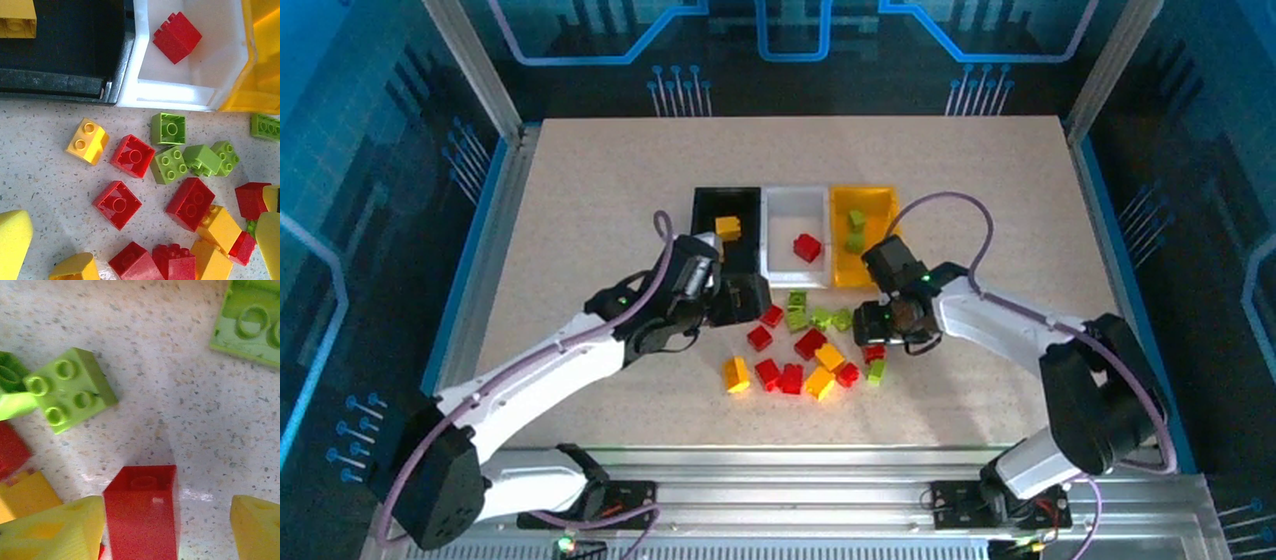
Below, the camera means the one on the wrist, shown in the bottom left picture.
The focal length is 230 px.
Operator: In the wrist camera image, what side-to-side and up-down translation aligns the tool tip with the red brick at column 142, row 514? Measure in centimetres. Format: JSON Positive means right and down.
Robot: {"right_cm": -1.1, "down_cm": 0.8}
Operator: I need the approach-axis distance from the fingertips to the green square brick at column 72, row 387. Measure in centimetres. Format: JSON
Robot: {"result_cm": 3.5}
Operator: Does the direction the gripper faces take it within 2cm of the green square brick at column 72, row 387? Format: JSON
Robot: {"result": false}
